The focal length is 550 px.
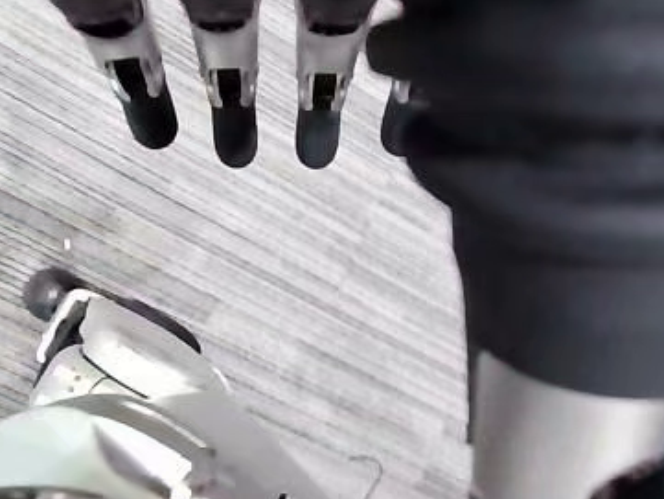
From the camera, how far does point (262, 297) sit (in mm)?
618

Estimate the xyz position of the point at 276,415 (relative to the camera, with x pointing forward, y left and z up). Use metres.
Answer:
(0.602, 0.061, -0.184)

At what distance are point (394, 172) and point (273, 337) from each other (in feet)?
0.834

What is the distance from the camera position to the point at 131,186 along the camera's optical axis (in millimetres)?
588

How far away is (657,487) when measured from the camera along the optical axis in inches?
3.02

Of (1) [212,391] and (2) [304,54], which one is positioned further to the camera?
(1) [212,391]

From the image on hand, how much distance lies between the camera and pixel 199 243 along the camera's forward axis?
1.979ft

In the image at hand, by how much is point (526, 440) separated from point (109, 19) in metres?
0.120

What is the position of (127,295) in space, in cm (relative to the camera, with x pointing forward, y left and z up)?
(56.9, 21.4, -4.8)

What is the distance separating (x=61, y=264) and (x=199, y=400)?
383mm

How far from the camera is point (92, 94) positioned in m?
0.590

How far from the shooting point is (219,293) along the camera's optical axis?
0.603 meters

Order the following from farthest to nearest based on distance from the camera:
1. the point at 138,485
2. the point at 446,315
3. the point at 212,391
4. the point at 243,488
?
the point at 446,315, the point at 212,391, the point at 243,488, the point at 138,485

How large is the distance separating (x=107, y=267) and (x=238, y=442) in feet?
1.355

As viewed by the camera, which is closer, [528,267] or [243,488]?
[528,267]

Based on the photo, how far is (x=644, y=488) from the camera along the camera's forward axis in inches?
3.01

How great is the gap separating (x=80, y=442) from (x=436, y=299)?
576 millimetres

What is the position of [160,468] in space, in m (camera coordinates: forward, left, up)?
(0.147, 0.047, -0.060)

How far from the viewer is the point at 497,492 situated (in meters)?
0.083

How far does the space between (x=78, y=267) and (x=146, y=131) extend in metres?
0.439

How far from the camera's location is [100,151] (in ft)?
1.914

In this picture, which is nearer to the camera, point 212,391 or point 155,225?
point 212,391

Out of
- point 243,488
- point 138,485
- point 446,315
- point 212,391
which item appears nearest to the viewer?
point 138,485
